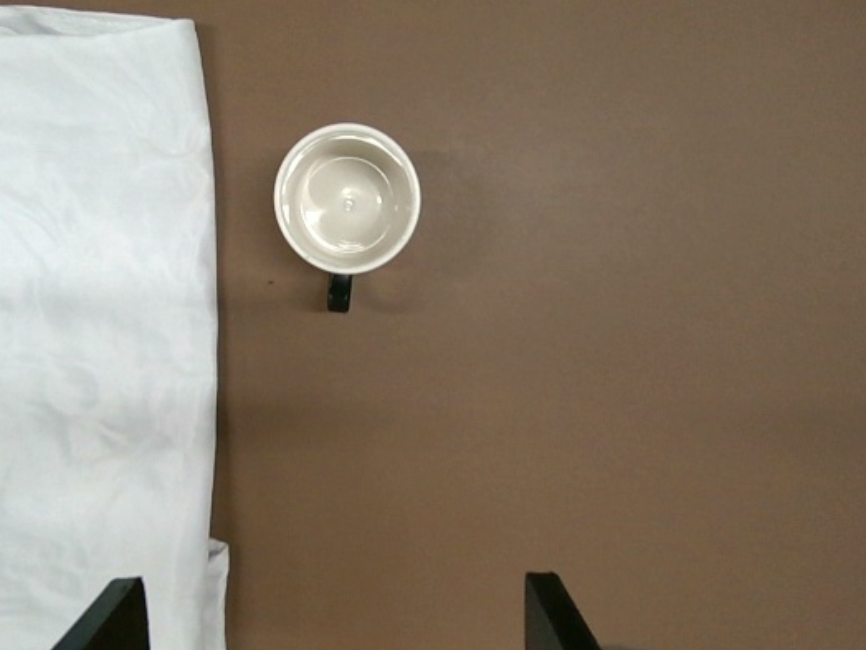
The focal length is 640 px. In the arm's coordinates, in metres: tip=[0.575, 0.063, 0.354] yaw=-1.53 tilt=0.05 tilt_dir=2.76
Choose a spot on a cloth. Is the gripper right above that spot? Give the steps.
Cloth: at (32, 285)
Spot straight below the gripper: (370, 356)
Offset right in the image ≈ -0.265 m
Offset up in the image ≈ 0.060 m
Image right, in the arm's axes = (cos(yaw), sin(yaw)) = (cos(-1.53), sin(-1.53)) = (0.041, -0.999)
Image up, in the arm's axes = (-sin(yaw), cos(yaw)) = (0.999, 0.041)
Move = offset right × image right + offset up × image up = -0.265 × (0.041, -0.999) + 0.060 × (0.999, 0.041) = (0.049, 0.267) m
New position = tip + move = (0.575, 0.063) + (0.049, 0.267) = (0.624, 0.330) m
Length of the move = √(0.049² + 0.267²) = 0.271 m
Lined up (within 0.02 m)? 0.271 ≥ 0.02, so no
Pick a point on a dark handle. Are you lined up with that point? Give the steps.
Dark handle: at (339, 283)
Spot straight below the gripper: (370, 356)
Offset right in the image ≈ -0.021 m
Offset up in the image ≈ 0.060 m
Image right, in the arm's axes = (cos(yaw), sin(yaw)) = (cos(-1.53), sin(-1.53)) = (0.041, -0.999)
Image up, in the arm's axes = (-sin(yaw), cos(yaw)) = (0.999, 0.041)
Move = offset right × image right + offset up × image up = -0.021 × (0.041, -0.999) + 0.060 × (0.999, 0.041) = (0.059, 0.023) m
New position = tip + move = (0.575, 0.063) + (0.059, 0.023) = (0.634, 0.086) m
Length of the move = √(0.059² + 0.023²) = 0.063 m
Lined up (within 0.02 m)? 0.063 ≥ 0.02, so no
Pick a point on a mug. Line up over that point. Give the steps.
Mug: at (347, 184)
Spot straight below the gripper: (370, 356)
Offset right in the image ≈ -0.016 m
Offset up in the image ≈ 0.133 m
Image right, in the arm's axes = (cos(yaw), sin(yaw)) = (cos(-1.53), sin(-1.53)) = (0.041, -0.999)
Image up, in the arm's axes = (-sin(yaw), cos(yaw)) = (0.999, 0.041)
Move = offset right × image right + offset up × image up = -0.016 × (0.041, -0.999) + 0.133 × (0.999, 0.041) = (0.132, 0.021) m
New position = tip + move = (0.575, 0.063) + (0.132, 0.021) = (0.707, 0.084) m
Length of the move = √(0.132² + 0.021²) = 0.134 m
Lined up already (within 0.02 m)? 0.134 ≥ 0.02, so no
